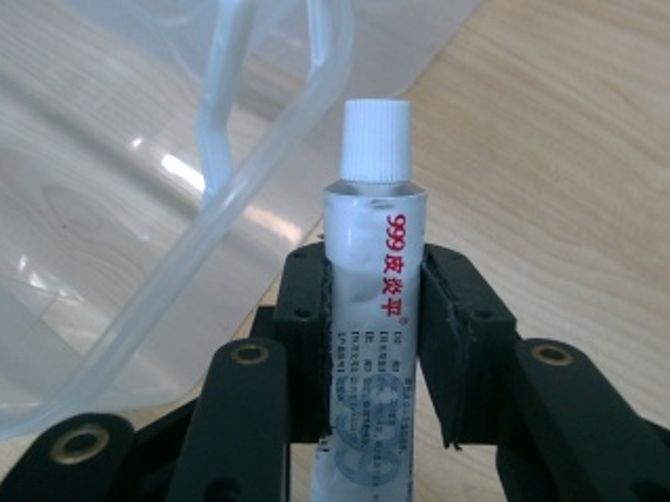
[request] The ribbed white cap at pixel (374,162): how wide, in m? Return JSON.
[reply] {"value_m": 0.014}
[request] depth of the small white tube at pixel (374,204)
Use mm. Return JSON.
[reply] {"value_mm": 87}
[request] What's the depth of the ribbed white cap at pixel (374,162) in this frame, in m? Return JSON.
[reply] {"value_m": 0.091}
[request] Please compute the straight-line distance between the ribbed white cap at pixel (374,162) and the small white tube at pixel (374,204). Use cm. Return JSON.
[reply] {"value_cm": 0.9}
